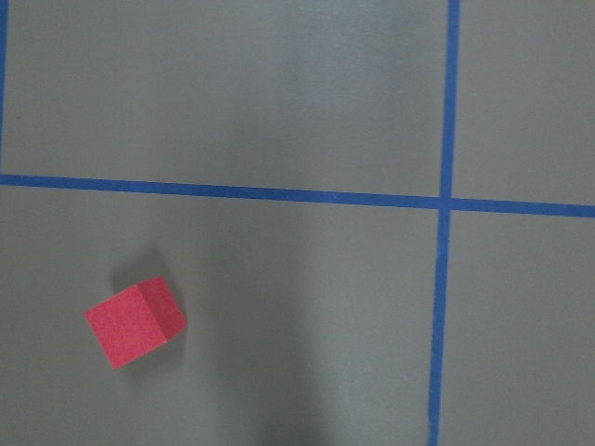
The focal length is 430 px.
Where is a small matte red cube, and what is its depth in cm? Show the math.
Pixel: (141, 318)
Edge pixels: (121, 292), (152, 349)
Size in pixels = sqrt((152 - 121)^2 + (349 - 292)^2) = 65 px
Actual size: about 5.0 cm
Distance from the camera = focal length * actual size / size in pixels = 430 * 5.0 / 65 = 33.1 cm
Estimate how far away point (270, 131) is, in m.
0.372
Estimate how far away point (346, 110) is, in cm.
36.7
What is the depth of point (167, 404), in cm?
38.1
